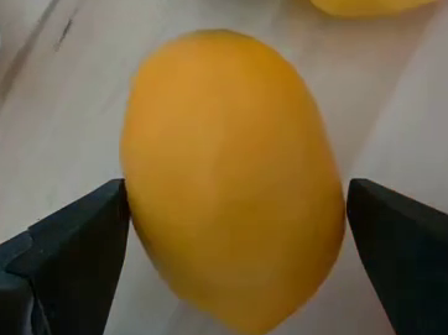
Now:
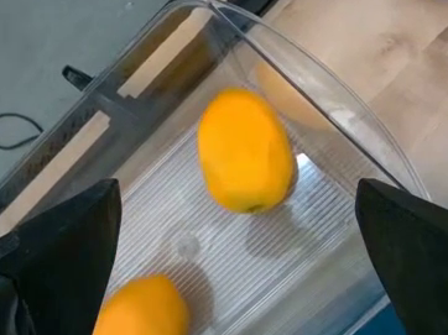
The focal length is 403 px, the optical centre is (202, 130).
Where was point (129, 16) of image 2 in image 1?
out of view
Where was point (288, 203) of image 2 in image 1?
out of view
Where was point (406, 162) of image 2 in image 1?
out of view
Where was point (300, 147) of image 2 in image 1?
out of view
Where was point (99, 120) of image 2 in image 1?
out of view
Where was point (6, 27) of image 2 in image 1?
out of view
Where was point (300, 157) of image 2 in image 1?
out of view
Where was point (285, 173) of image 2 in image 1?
out of view
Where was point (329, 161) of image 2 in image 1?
out of view
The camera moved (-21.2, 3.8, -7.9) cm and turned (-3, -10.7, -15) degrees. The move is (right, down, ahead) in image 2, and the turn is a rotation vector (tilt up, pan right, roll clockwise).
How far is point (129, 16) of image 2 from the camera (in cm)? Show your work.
In image 1: out of view, so can't triangulate
Depth by eye ~ 132.5 cm
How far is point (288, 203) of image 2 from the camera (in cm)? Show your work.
In image 1: out of view, so can't triangulate
Depth by eye ~ 26.2 cm
